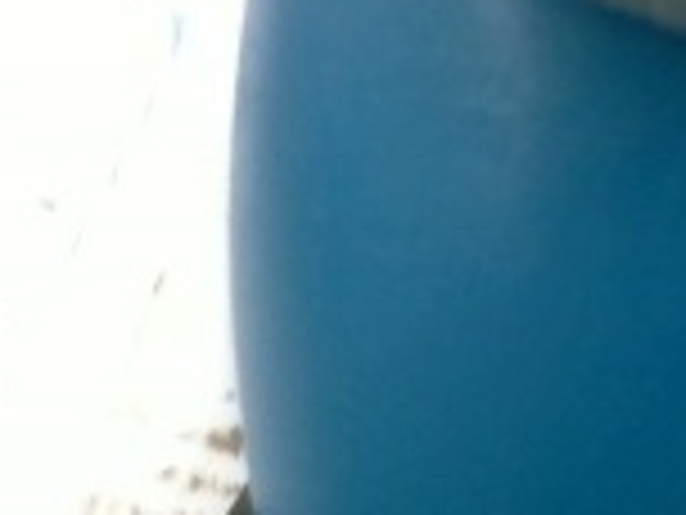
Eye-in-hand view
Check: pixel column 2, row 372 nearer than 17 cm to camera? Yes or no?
No.
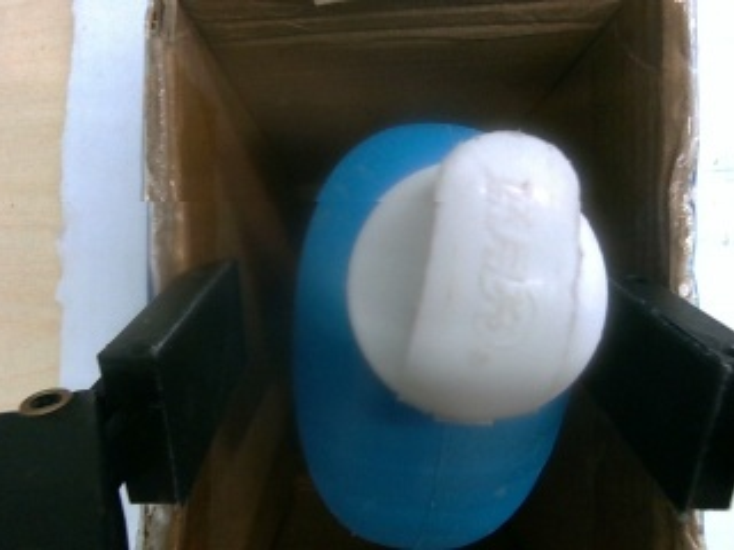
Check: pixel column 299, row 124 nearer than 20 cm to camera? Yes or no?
Yes.
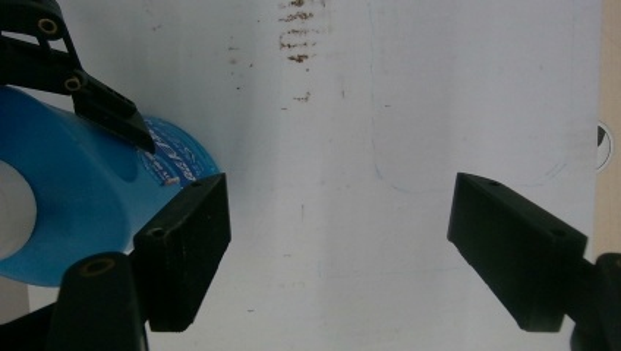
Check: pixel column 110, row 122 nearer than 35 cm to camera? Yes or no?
Yes.
